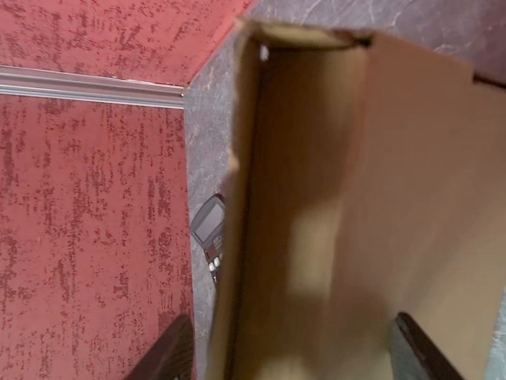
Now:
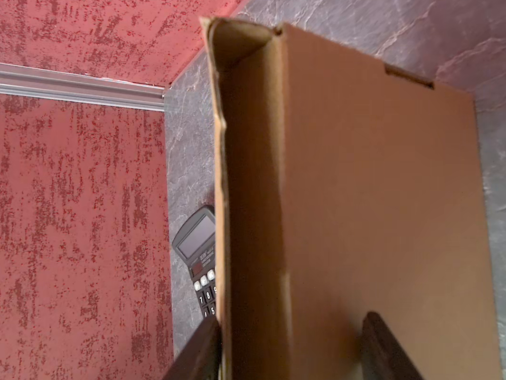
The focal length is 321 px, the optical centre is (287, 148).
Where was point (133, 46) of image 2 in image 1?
[153, 51]
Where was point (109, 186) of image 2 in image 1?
[136, 179]
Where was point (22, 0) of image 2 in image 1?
[56, 16]
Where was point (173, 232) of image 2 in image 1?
[191, 220]
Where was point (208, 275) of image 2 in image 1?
[220, 257]
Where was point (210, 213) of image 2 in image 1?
[219, 201]
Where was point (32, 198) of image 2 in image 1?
[70, 189]
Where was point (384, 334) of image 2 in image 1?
on the gripper
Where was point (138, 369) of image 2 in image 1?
hidden
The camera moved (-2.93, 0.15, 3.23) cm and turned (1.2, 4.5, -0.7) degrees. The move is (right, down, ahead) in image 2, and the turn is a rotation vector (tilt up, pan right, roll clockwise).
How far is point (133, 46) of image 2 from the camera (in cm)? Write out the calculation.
Match in image 1: (153, 51)
Lens distortion: small, but non-square pixels can throw off triangulation
Depth ≈ 49.4 cm
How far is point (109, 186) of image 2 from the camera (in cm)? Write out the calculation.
Match in image 1: (136, 179)
Lens distortion: small
Without the rotation = (136, 179) rotated by (-1.2, -4.5, 0.7) degrees = (103, 185)
Shift in x = 103 - 109 = -6 px, too small to triangulate
Depth ≈ 57.2 cm
